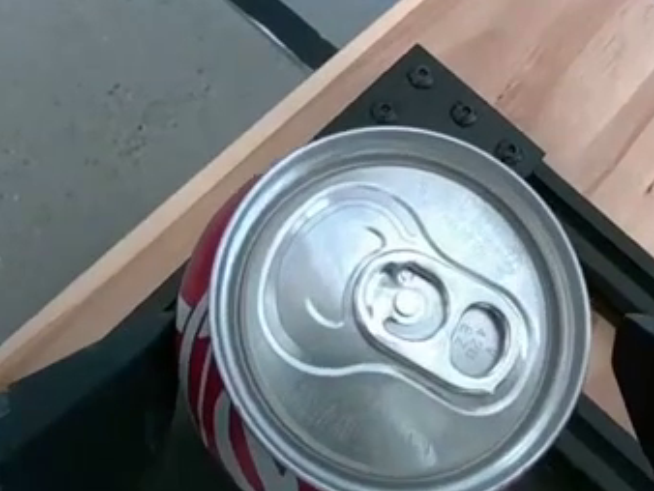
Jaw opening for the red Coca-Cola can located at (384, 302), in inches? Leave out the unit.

2.4

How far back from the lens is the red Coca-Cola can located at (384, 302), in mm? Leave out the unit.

85

